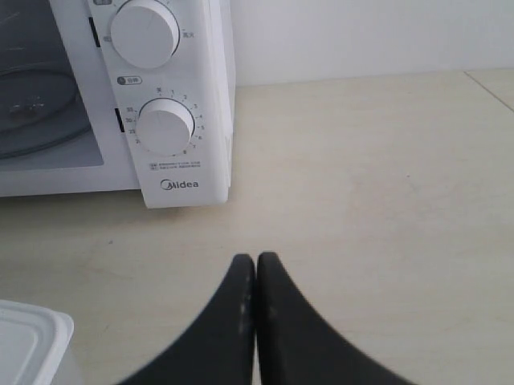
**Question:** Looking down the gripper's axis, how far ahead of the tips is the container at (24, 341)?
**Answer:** Around 68 millimeters to go.

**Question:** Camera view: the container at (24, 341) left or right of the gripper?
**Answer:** Left, that's it.

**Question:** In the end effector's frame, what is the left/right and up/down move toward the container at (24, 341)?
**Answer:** Move 121 millimeters left and 85 millimeters down.

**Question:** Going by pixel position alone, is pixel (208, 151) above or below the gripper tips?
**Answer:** In the picture, pixel (208, 151) is above the gripper tips.

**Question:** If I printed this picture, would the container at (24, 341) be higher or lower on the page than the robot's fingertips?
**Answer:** In the picture, the container at (24, 341) appears lower than the robot's fingertips.

